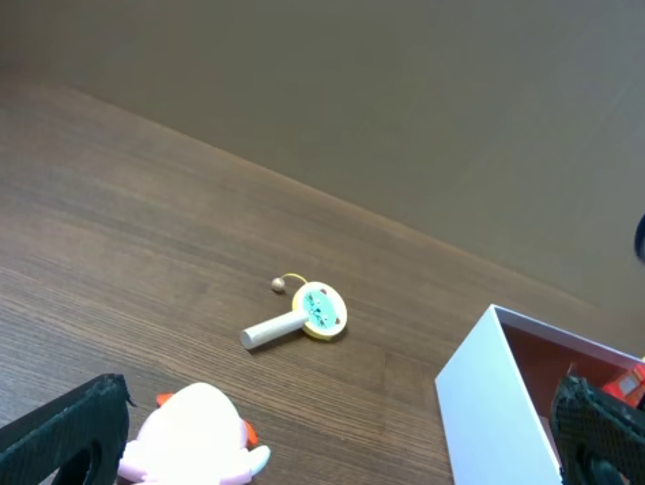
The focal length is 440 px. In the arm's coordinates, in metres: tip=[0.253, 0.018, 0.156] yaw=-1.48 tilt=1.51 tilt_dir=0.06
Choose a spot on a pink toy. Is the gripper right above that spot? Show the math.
Pink toy: pixel (188, 450)
Spot straight below the gripper: below the picture
Gap right in the picture ~ -0.023 m
Gap up in the picture ~ 0.064 m
Picture right, in the arm's axes = (cos(yaw), sin(yaw)) = (cos(-1.48), sin(-1.48)) = (0.091, -0.996)
Picture up, in the arm's axes = (-sin(yaw), cos(yaw)) = (0.996, 0.091)
Move = gap right * picture right + gap up * picture up = -0.023 * (0.091, -0.996) + 0.064 * (0.996, 0.091) = (0.062, 0.029) m
New position = tip + move = (0.253, 0.018) + (0.062, 0.029) = (0.315, 0.047) m
Length of the move = sqrt(0.062**2 + 0.029**2) = 0.068 m
Lined up (within 0.02 m)? 0.068 >= 0.02, so no
